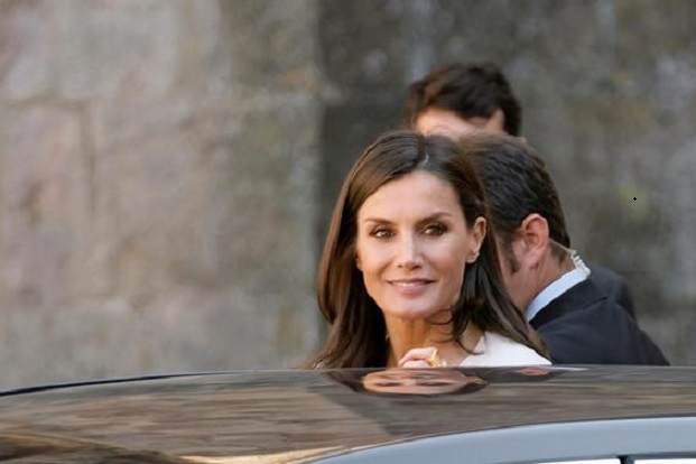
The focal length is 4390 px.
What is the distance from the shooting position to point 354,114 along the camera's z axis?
15133mm

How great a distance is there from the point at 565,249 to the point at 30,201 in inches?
200

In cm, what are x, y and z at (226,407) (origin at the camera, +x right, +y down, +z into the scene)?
(-17, 24, 601)

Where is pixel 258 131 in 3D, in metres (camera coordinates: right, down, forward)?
(-0.31, -0.35, 15.15)

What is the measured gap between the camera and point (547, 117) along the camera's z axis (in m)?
15.4

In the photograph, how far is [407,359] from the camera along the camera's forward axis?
830cm

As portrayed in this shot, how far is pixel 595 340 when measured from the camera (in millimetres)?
9422

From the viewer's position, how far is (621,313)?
9.70 metres

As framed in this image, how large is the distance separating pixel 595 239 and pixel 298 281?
43.0 inches

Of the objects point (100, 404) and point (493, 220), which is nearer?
point (100, 404)

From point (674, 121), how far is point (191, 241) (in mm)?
1762

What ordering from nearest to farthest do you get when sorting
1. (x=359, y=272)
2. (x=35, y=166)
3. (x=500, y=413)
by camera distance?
(x=500, y=413) → (x=359, y=272) → (x=35, y=166)

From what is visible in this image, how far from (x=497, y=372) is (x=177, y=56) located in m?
8.60

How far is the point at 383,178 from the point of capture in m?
9.08

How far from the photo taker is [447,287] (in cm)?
887

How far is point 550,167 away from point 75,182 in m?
1.67

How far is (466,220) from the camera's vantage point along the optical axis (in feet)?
29.7

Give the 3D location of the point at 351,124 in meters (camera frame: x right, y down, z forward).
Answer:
(0.01, -0.37, 15.15)

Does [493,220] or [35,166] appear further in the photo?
[35,166]

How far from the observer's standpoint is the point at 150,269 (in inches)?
594

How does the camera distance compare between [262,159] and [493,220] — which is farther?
[262,159]

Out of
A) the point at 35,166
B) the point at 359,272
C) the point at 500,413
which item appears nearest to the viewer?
the point at 500,413

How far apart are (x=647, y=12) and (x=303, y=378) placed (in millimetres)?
8768
